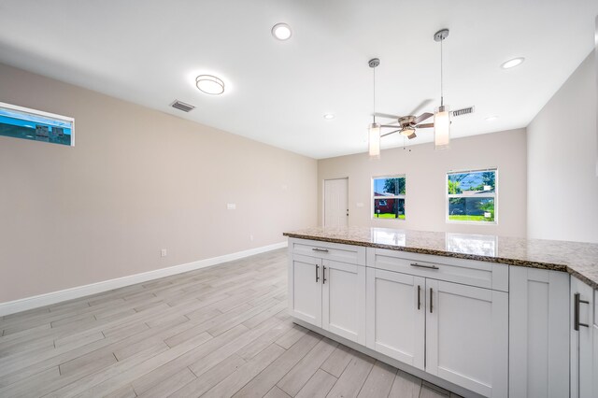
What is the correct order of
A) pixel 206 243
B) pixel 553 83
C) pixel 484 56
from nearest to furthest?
pixel 484 56 → pixel 553 83 → pixel 206 243

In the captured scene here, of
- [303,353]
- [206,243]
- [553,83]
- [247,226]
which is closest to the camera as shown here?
[303,353]

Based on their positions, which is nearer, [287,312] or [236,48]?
[236,48]

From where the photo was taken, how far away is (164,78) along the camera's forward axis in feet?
8.21

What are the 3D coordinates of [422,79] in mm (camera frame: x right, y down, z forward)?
(1491, -1435, 2508)

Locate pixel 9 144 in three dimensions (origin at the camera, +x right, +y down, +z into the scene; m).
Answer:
(-3.19, -0.60, 2.29)

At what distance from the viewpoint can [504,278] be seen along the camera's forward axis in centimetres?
117

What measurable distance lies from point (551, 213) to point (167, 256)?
5853 mm

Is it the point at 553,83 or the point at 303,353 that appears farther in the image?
the point at 553,83

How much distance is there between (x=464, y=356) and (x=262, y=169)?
15.4 feet

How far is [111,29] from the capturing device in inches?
70.6

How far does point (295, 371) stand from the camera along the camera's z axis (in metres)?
1.56

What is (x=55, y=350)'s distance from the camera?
176 cm

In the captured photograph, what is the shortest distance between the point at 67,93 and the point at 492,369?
16.0ft

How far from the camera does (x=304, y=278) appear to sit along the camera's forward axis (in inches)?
79.4

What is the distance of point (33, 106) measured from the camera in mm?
2432

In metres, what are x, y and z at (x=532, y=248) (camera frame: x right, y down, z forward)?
(1.53, 0.33, 1.37)

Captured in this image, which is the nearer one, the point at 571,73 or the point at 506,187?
the point at 571,73

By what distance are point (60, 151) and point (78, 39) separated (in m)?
1.45

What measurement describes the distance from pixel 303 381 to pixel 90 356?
1751mm

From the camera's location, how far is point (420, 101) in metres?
3.02

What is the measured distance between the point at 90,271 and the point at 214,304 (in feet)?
5.91

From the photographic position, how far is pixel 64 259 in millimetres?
2609
